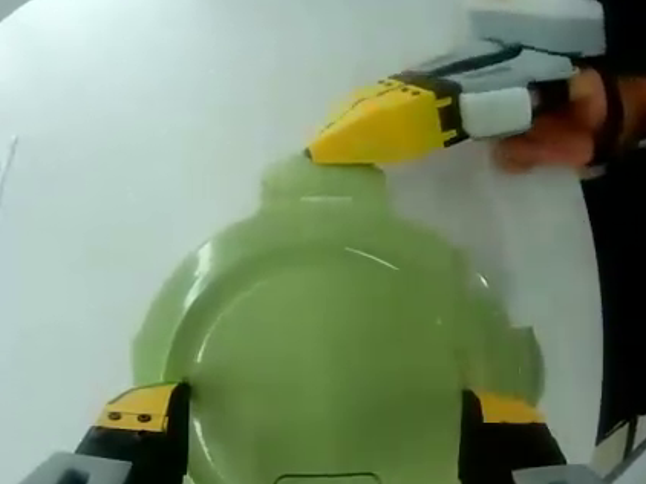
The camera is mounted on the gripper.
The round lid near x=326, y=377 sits 0.112 metres from the camera.
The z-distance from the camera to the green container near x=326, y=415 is 0.108 metres.
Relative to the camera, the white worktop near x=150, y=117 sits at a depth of 0.225 metres.
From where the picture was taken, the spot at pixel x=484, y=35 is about 0.131 metres away.
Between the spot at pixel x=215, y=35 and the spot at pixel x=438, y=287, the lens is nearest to the spot at pixel x=438, y=287.
